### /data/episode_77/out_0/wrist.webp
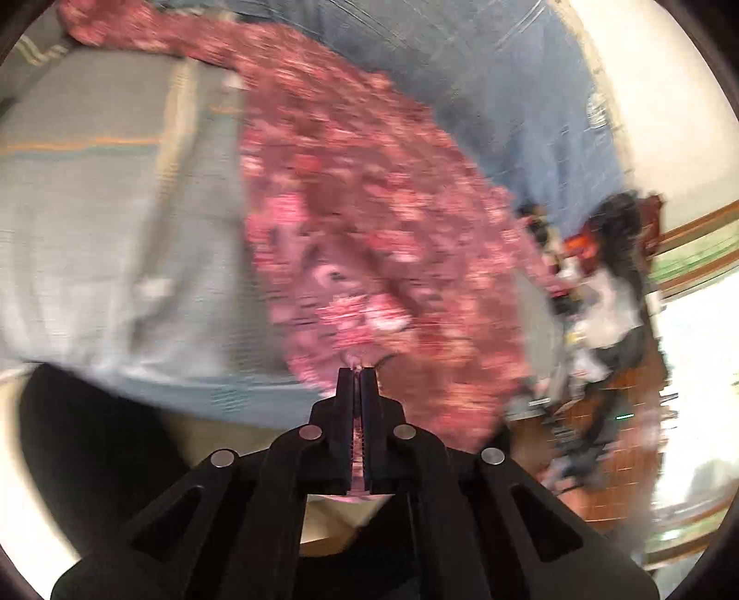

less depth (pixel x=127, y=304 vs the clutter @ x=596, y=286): pixel x=127, y=304
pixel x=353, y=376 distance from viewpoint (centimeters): 11.3
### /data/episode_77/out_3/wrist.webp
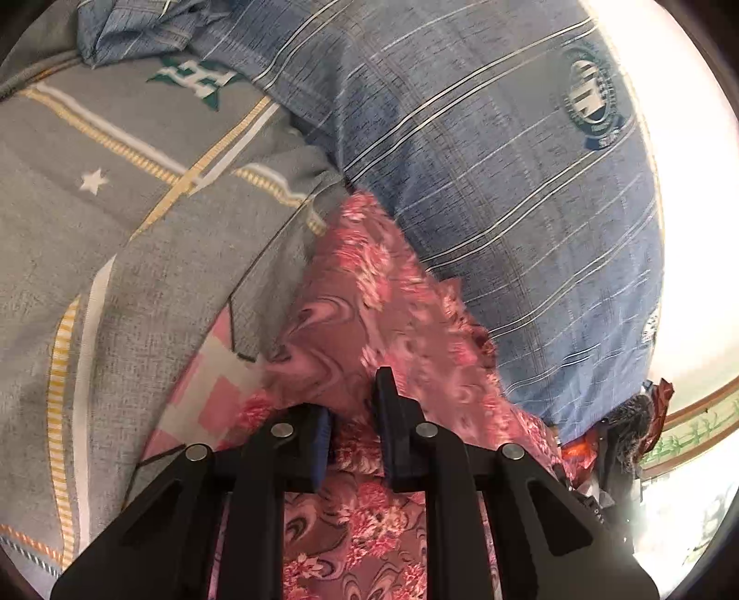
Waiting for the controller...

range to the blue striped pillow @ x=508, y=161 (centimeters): 25.1
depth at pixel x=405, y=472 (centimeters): 6.7
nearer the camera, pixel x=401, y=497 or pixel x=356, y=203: pixel x=401, y=497
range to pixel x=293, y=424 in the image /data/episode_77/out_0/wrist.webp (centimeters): 19.7
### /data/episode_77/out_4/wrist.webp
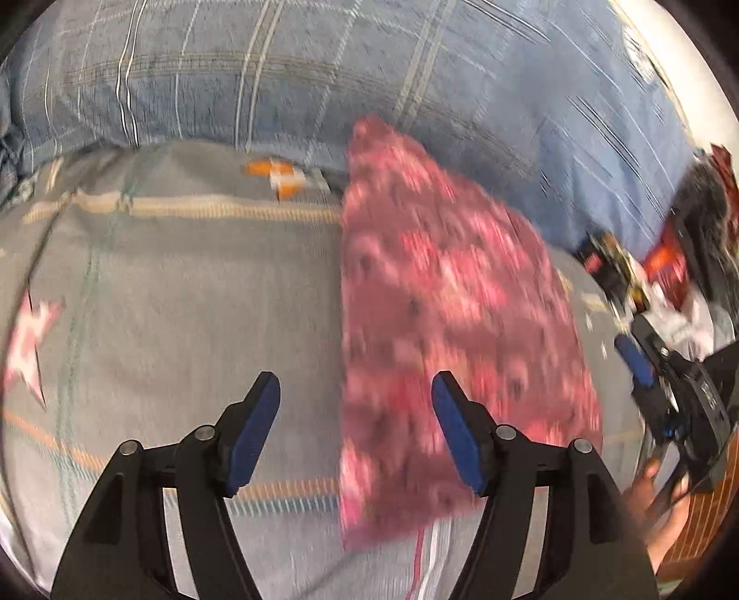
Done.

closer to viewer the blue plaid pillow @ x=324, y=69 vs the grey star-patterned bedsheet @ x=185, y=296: grey star-patterned bedsheet
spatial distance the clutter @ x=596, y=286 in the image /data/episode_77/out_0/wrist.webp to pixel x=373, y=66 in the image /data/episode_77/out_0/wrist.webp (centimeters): 72.3
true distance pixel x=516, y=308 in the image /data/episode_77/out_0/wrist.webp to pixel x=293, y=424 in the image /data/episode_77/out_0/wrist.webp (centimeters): 37.1
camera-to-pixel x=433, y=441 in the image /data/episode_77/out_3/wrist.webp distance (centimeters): 7.2
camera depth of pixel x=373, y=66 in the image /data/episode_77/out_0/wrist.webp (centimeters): 35.6
